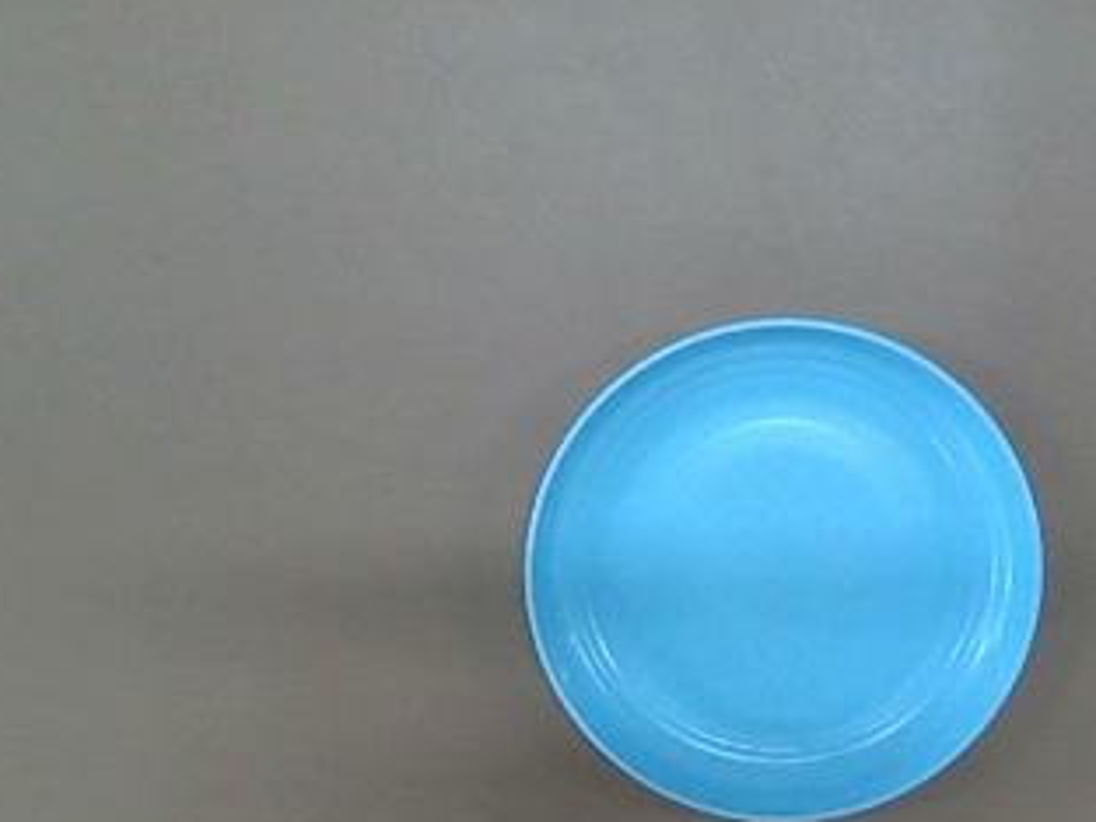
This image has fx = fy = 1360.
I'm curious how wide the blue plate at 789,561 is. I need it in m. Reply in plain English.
The blue plate at 789,561: about 0.196m.

